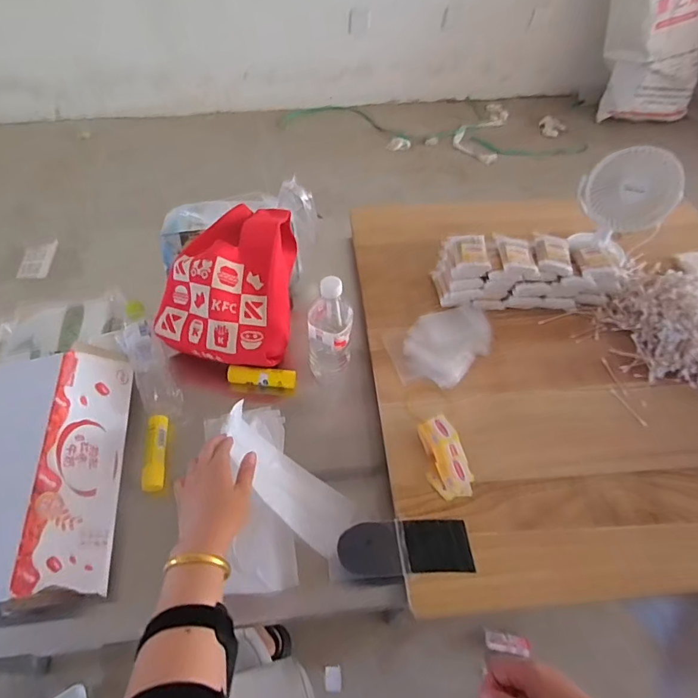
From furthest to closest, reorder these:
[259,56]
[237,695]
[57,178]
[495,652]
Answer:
[259,56] → [57,178] → [495,652] → [237,695]

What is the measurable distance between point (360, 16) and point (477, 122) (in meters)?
0.697

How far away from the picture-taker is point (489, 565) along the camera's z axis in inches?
23.66

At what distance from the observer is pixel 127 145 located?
1.966 m

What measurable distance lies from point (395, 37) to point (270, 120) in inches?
26.72

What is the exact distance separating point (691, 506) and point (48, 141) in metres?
2.388

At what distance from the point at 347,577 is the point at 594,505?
343 millimetres

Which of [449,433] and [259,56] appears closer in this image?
[449,433]

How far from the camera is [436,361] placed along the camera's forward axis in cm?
75.5

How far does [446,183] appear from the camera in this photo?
1897 mm

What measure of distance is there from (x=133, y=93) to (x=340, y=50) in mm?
981

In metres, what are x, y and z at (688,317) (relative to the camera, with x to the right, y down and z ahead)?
(0.521, -0.051, 0.724)

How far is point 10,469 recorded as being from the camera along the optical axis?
0.638 meters

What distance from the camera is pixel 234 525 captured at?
0.502m

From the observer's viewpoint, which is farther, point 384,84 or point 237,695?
point 384,84

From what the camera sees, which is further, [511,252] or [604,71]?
[604,71]

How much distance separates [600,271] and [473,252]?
206 mm

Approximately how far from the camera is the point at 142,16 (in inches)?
70.43

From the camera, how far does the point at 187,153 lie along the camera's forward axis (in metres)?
2.018

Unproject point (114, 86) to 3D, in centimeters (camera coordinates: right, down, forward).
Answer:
(-108.0, -121.1, 199.3)

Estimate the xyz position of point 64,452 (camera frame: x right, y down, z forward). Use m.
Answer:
(-0.391, 0.140, 0.616)

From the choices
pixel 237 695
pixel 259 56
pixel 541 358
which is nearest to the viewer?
pixel 237 695

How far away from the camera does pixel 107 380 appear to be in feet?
2.315
